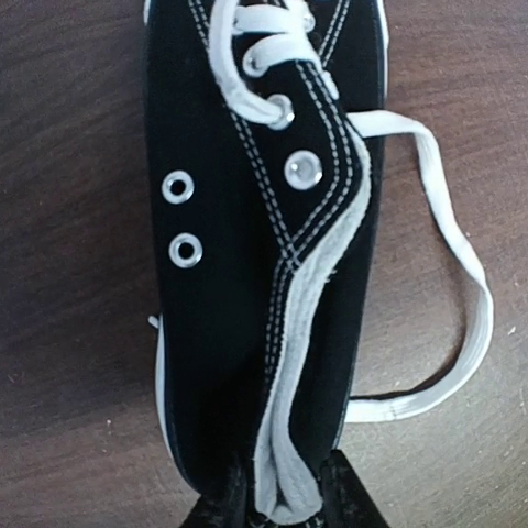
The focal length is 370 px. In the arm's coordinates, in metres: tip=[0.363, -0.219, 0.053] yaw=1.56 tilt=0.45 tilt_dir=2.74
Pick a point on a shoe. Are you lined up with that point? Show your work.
Shoe: at (265, 164)
Spot straight below the gripper: (285, 466)
Gap right in the image: about -0.006 m
Gap up in the image: about 0.080 m
Image right, in the arm's axes = (cos(yaw), sin(yaw)) = (cos(1.56), sin(1.56)) = (0.011, 1.000)
Image up, in the arm's axes = (-sin(yaw), cos(yaw)) = (-1.000, 0.011)
Move = gap right * image right + gap up * image up = -0.006 * (0.011, 1.000) + 0.080 * (-1.000, 0.011) = (-0.080, -0.005) m
Target = tip + move = (0.363, -0.219) + (-0.080, -0.005) = (0.283, -0.224) m
Length of the move = sqrt((-0.080)^2 + (-0.005)^2) = 0.080 m
Lined up (within 0.02 m)? 0.080 >= 0.02, so no
